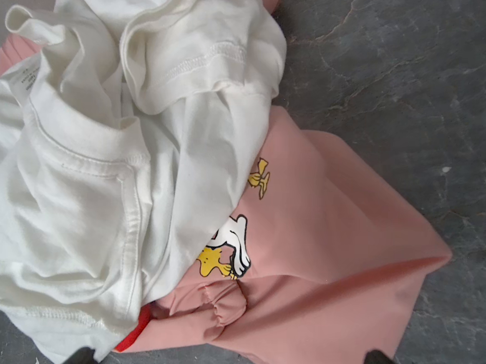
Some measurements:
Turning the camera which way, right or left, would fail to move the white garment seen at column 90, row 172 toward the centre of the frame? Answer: right
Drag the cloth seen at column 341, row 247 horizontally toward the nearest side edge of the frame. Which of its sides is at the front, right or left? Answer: right
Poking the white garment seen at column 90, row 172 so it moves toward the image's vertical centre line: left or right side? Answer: left
